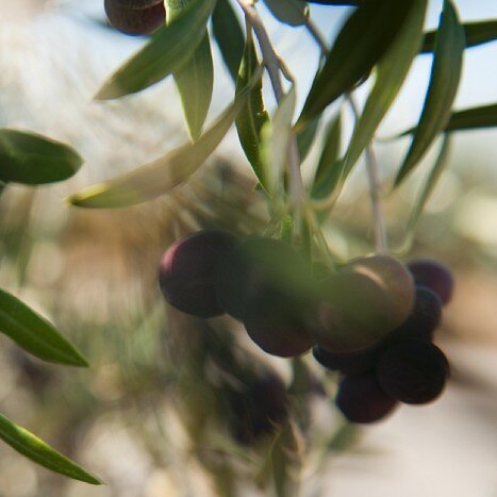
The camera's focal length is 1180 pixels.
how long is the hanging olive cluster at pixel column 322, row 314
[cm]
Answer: In real life, the hanging olive cluster at pixel column 322, row 314 is about 7.1 cm long.
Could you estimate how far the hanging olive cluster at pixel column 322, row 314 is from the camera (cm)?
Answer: From where the picture was taken, the hanging olive cluster at pixel column 322, row 314 is about 26.6 cm away.
